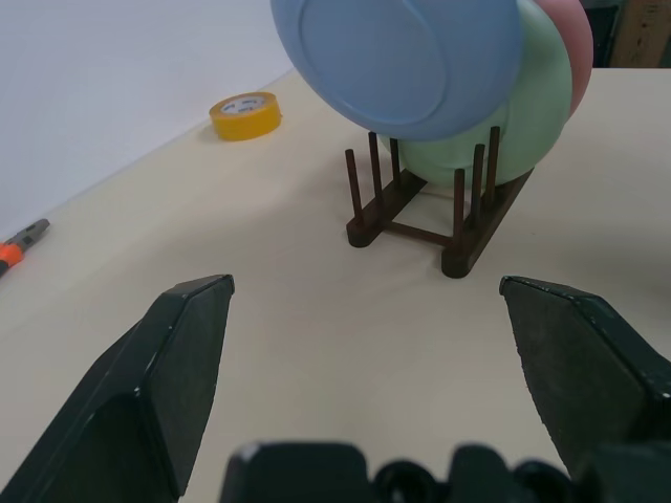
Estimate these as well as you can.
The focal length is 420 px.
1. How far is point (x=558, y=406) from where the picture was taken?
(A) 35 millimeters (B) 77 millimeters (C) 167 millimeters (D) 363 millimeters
B
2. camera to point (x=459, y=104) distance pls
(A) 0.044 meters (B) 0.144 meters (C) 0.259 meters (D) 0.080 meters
C
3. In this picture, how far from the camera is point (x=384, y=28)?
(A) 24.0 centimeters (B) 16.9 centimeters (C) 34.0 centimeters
A
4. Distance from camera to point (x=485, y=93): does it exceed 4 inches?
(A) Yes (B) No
A
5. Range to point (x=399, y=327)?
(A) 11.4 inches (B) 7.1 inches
A
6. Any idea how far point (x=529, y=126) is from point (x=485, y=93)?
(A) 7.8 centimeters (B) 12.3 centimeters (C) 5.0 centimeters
A
